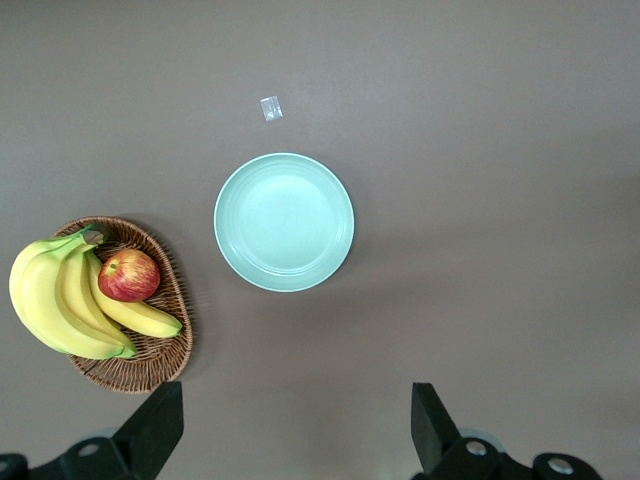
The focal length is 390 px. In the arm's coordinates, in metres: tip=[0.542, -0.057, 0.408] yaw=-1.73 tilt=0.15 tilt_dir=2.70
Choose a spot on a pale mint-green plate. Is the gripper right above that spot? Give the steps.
Pale mint-green plate: at (284, 222)
Where the gripper would land: (327, 223)
Gap right in the image ≈ -0.062 m
Gap up in the image ≈ 0.002 m
Image right, in the arm's axes = (cos(yaw), sin(yaw)) = (cos(-1.73), sin(-1.73)) = (-0.159, -0.987)
Image up, in the arm's axes = (-sin(yaw), cos(yaw)) = (0.987, -0.159)
Move = gap right × image right + gap up × image up = -0.062 × (-0.159, -0.987) + 0.002 × (0.987, -0.159) = (0.012, 0.061) m
Goal = tip + move = (0.542, -0.057) + (0.012, 0.061) = (0.554, 0.004) m
Distance to move = √(0.012² + 0.061²) = 0.062 m
Lined up (within 0.02 m)? 0.062 ≥ 0.02, so no
